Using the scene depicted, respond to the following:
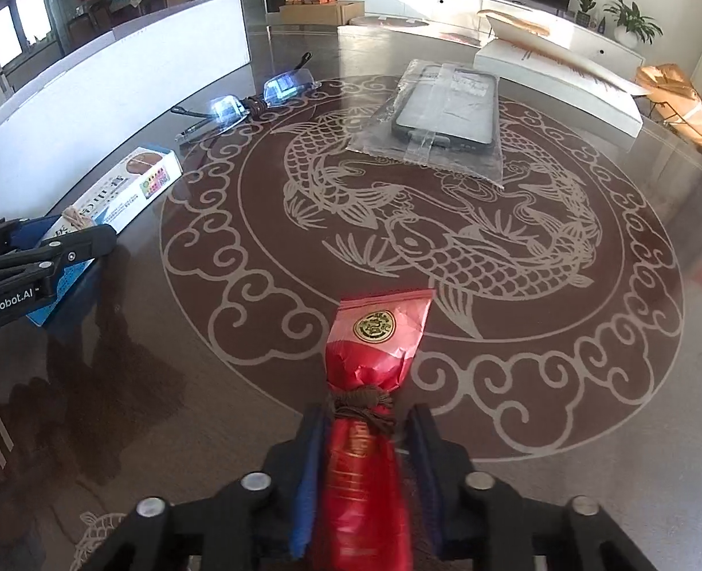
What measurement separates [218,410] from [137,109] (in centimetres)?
30.8

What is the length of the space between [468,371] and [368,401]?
5.0 centimetres

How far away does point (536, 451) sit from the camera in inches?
4.48

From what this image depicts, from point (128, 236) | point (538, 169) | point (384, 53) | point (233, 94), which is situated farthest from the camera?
point (384, 53)

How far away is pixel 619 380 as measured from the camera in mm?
128

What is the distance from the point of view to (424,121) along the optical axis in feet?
0.748

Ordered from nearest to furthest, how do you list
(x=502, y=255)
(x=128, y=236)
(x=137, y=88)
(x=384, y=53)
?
(x=502, y=255) → (x=128, y=236) → (x=137, y=88) → (x=384, y=53)

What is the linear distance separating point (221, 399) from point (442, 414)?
0.089m

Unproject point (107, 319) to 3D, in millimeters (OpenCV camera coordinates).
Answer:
(-132, 15, 157)

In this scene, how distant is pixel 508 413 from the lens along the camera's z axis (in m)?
0.124

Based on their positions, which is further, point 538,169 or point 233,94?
point 233,94

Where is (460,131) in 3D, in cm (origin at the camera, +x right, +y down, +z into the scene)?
(7.4, -10.8, 22.1)

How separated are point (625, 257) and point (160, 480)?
274 mm

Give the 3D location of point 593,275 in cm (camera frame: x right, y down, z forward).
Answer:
(13.4, -0.9, 16.3)

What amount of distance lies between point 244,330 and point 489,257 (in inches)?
4.87

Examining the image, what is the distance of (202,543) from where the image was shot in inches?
2.33

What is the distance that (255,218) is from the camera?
192 millimetres

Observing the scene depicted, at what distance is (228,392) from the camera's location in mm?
134

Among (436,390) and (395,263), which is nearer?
(436,390)

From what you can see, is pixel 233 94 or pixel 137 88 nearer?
pixel 137 88

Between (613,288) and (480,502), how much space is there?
0.159 metres

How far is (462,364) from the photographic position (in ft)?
0.451

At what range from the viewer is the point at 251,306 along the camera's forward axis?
0.158 metres
